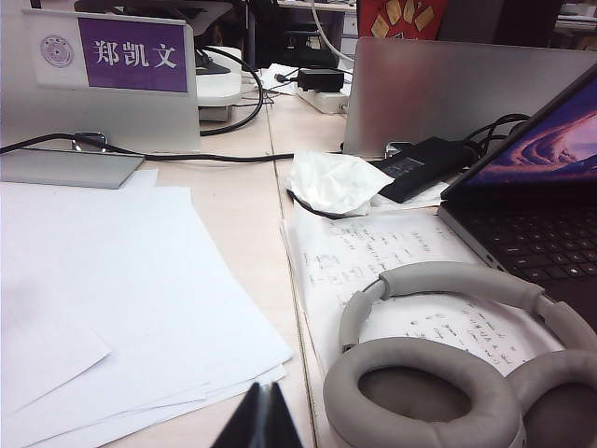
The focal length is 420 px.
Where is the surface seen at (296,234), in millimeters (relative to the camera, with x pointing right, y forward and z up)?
(-8, 427, -12)

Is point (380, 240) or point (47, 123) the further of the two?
point (47, 123)

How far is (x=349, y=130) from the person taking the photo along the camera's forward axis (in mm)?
615

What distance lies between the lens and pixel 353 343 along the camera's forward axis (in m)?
0.275

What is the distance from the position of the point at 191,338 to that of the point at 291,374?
0.077 metres

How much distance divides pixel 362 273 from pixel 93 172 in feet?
1.148

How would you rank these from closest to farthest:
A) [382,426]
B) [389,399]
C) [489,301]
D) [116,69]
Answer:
1. [382,426]
2. [389,399]
3. [489,301]
4. [116,69]

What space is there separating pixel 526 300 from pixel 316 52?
10.418 ft

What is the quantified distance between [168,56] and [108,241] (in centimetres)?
25.9

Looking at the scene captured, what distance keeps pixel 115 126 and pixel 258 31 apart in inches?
117.38

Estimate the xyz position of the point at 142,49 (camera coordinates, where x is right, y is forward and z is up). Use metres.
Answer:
(-0.197, 0.521, 0.212)

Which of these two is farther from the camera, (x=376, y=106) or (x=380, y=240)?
(x=376, y=106)

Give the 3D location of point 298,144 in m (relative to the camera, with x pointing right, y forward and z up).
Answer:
(-0.009, 0.666, 0.123)

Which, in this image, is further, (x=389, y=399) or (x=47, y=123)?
(x=47, y=123)

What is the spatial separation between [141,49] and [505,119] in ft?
1.657

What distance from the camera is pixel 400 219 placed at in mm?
474

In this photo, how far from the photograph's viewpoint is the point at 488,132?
2.095 ft

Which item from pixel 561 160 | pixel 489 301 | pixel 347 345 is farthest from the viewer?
pixel 561 160

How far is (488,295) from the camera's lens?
0.345m

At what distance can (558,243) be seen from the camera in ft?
1.365

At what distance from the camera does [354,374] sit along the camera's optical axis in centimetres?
23.4

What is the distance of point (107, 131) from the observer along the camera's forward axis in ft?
1.884

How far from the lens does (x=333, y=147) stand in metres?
0.664
